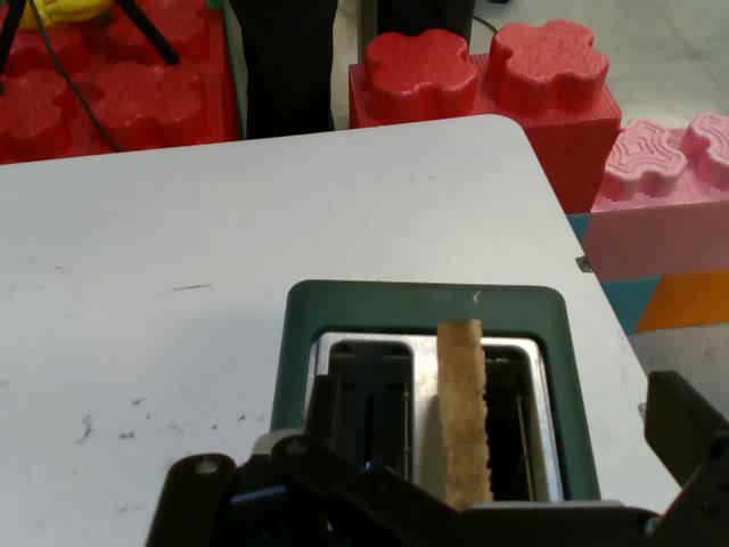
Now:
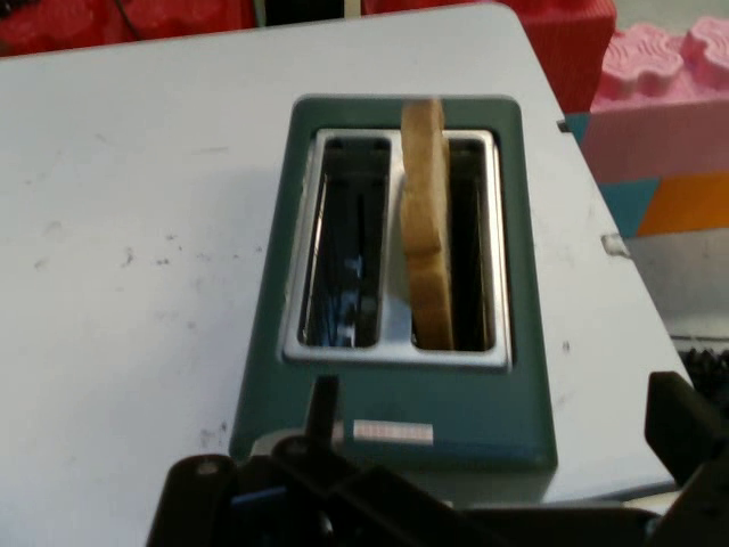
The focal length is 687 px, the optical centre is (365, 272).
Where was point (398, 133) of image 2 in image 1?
[420, 341]
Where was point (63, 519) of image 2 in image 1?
out of view
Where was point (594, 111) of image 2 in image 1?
[594, 211]
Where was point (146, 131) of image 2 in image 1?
[113, 263]
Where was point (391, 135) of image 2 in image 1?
[411, 340]
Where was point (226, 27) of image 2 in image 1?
[207, 127]
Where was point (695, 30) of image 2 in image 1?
[696, 125]
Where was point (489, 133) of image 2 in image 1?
[532, 342]
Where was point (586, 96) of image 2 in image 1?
[587, 196]
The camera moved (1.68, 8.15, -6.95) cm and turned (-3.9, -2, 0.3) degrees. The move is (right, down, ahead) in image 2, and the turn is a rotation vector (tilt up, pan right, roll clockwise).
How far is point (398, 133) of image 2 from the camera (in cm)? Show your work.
Same point in image 1: (420, 341)
Lens distortion: small
With the camera's turn undone = (420, 341) rotated by (3.9, 2, -0.3) degrees = (444, 294)
Disparity in y = 294 − 133 = 161 px
Pixels from centre = 294 − 272 = 22 px
Depth = (focal length × move down − pixels from centre × move ahead) / disparity = (687 × 8.15 − 22 × (-6.95)) / 161 = (5599.05 − (-152.9)) / 161 = 5751.95 / 161 = 35.7 cm
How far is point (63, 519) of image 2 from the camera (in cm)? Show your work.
Same point in image 1: out of view, so can't triangulate
Depth ≈ 40.8 cm
